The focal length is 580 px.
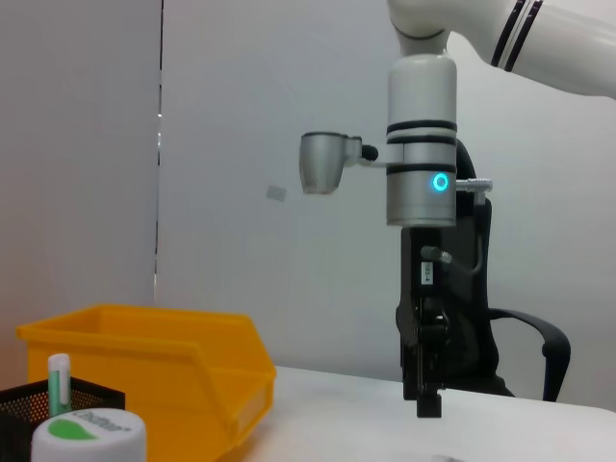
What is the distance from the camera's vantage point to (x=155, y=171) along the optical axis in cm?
93.3

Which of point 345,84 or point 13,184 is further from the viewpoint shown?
point 345,84

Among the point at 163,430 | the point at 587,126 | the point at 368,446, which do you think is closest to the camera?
the point at 163,430

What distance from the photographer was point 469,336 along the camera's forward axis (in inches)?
71.30

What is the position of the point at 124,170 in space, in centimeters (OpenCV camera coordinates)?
(-25.2, -8.9, 83.9)

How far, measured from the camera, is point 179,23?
3.030 ft

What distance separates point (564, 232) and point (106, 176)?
219.8cm

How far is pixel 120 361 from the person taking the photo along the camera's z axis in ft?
1.74

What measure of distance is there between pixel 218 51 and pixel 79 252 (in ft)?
1.26

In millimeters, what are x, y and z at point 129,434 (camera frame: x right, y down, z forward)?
(-49, 58, 169)

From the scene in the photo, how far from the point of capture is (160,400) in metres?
0.53

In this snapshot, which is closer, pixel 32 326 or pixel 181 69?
pixel 32 326

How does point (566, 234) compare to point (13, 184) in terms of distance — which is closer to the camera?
point (13, 184)

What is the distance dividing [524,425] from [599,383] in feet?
7.09

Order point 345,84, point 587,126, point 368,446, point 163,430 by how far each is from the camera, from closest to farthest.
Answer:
point 163,430 → point 368,446 → point 345,84 → point 587,126

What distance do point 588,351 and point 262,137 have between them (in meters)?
2.18

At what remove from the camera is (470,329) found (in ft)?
5.94

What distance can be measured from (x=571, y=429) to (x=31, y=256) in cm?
63.2

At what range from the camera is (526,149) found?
8.268 ft

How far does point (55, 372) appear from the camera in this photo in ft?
1.40

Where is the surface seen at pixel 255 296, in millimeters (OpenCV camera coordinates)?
(-71, 99, 912)

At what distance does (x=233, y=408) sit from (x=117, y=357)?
11.3cm

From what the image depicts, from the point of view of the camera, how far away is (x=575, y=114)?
97.67 inches
